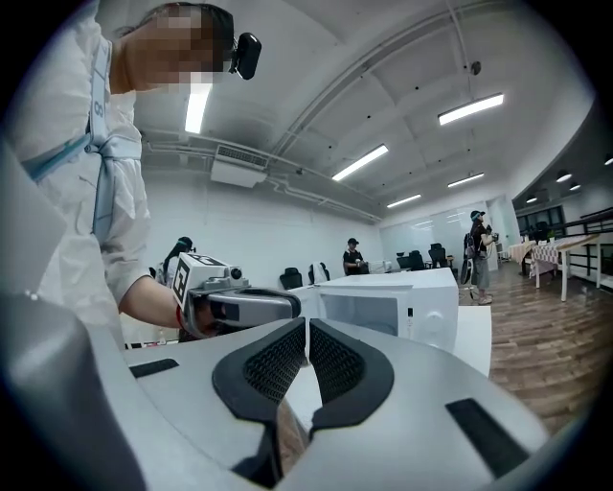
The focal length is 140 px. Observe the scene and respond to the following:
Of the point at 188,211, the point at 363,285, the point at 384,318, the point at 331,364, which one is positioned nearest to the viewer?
the point at 331,364

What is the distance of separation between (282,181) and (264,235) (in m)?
1.15

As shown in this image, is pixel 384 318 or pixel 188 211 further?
pixel 188 211

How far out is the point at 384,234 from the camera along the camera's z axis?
18.016 feet

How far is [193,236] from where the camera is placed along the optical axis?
6.891 ft

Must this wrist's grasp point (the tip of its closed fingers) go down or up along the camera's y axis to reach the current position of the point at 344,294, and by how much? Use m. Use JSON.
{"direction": "down", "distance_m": 0.097}

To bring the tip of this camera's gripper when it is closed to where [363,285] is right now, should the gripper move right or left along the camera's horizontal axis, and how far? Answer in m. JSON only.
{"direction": "right", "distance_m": 0.165}

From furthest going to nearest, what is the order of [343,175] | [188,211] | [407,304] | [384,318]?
[343,175]
[188,211]
[384,318]
[407,304]

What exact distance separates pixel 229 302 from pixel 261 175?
2.76m

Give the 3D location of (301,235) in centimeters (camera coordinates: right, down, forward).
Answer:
(-13.9, -25.2, 346.1)

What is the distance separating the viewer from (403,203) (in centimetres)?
498.4

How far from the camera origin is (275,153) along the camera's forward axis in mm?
2418

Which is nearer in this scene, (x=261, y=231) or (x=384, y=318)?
(x=384, y=318)

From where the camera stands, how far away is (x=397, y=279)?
37.9 centimetres

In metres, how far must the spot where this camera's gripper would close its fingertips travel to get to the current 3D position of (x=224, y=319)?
0.09

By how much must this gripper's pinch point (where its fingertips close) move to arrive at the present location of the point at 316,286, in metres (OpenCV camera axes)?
(0.042, 0.093, 0.405)

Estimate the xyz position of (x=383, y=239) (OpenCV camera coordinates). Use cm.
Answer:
(312.7, -27.2, 549.9)

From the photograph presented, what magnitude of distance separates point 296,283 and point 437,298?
2.84m

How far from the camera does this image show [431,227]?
414.7 centimetres

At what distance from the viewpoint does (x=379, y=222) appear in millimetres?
5720

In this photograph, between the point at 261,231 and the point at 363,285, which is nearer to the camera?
the point at 363,285

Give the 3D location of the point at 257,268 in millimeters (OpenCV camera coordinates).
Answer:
(-961, 445, 2689)

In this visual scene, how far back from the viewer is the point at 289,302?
0.14m

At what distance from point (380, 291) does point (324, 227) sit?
370.1cm

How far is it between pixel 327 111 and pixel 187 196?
111.57 inches

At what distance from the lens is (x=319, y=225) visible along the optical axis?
3879 mm

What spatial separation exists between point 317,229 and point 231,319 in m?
3.74
